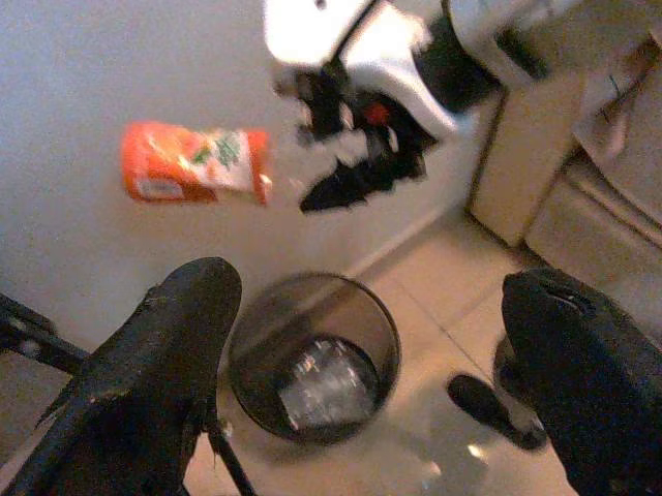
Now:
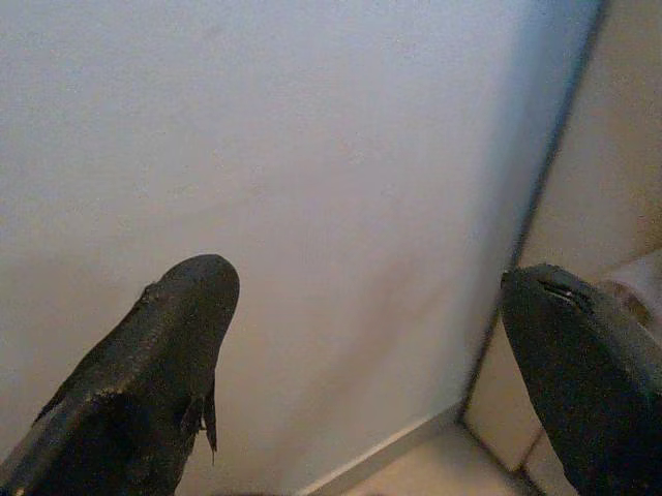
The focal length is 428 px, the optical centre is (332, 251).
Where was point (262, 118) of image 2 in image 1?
out of view
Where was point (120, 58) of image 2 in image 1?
out of view
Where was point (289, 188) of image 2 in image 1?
out of view
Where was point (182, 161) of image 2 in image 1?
out of view
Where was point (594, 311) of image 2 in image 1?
on the gripper
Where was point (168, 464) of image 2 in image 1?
on the gripper
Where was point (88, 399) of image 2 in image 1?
on the gripper
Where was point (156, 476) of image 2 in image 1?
on the gripper
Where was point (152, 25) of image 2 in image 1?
out of view
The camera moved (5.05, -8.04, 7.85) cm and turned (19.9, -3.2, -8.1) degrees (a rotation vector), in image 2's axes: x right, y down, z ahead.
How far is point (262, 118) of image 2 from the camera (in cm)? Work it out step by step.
In image 1: out of view, so can't triangulate
Depth ≈ 29.7 cm
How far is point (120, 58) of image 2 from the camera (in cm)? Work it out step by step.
In image 1: out of view, so can't triangulate
Depth ≈ 23.5 cm
